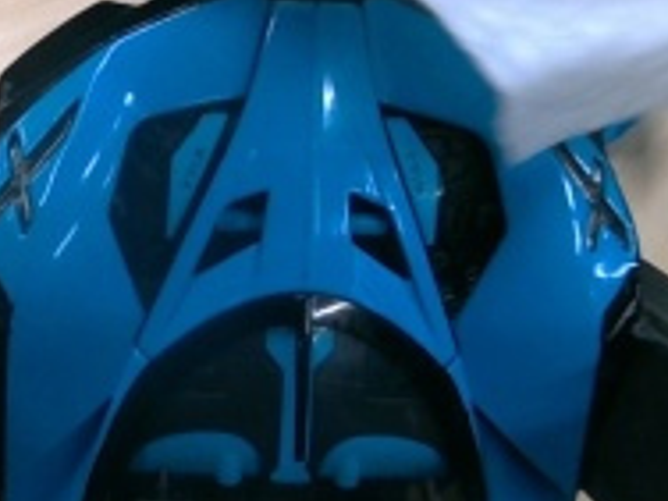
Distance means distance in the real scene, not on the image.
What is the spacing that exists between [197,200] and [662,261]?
261 mm

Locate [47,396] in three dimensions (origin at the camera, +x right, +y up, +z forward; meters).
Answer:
(-0.027, -0.014, 0.069)

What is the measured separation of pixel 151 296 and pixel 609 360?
0.045 m

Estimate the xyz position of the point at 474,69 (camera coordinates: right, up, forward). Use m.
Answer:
(0.013, 0.017, 0.076)

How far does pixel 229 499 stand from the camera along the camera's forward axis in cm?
7.1

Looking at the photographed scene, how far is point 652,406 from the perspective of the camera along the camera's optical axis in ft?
0.260

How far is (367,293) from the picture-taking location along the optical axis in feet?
0.227

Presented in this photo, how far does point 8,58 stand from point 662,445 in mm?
260

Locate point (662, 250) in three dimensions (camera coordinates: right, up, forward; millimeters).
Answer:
(116, 0, 301)

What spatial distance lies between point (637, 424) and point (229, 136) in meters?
0.049

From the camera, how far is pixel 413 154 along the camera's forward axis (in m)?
0.074

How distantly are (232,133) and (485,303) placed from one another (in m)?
0.028

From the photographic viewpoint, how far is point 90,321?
0.222ft

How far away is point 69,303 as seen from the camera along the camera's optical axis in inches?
2.66

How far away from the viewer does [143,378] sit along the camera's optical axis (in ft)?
0.224

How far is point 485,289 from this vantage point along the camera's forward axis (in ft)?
0.247

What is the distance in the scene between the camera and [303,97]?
0.233 ft

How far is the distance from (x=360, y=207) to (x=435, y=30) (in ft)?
0.064
